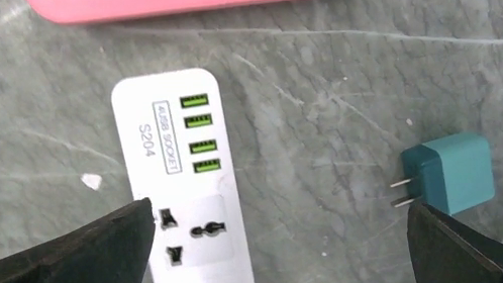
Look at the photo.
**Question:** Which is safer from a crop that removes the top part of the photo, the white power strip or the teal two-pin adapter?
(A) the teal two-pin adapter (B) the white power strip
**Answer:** (A) the teal two-pin adapter

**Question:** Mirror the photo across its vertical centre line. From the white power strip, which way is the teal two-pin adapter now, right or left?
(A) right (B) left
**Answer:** (B) left

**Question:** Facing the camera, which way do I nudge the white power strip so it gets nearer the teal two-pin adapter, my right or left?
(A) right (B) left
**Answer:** (B) left

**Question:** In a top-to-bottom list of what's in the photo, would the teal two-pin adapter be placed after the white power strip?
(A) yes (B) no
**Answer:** (A) yes

